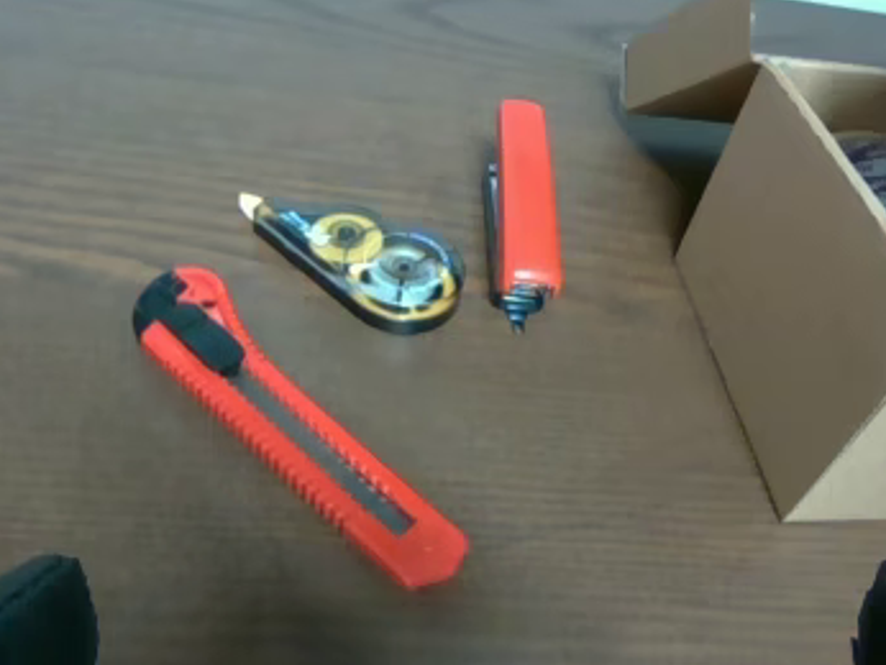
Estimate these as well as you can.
* **left or right from the fingertips to the red utility knife at (188, 326):** left
* **fingertip advance needed to reach the red utility knife at (188, 326):** 0.18 m
